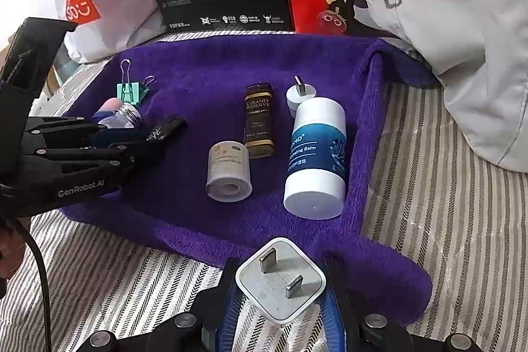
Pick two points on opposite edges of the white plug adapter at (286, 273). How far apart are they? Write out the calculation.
True size ≈ 2.5 cm
Edges: (255, 306), (305, 255)
Apparent size = √((305 − 255)² + (306 − 255)²) = 71 px
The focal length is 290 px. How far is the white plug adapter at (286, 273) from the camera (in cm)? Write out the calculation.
Distance from the camera = focal length × true size ÷ apparent size = 290 × 2.5 ÷ 71 = 10.2 cm
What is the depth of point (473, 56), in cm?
14.3
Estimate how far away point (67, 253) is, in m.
0.202
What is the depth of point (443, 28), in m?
0.141
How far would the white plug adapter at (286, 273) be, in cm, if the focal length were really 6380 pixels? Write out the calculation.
Distance from the camera = focal length × true size ÷ apparent size = 6380 × 2.5 ÷ 71 = 224.6 cm
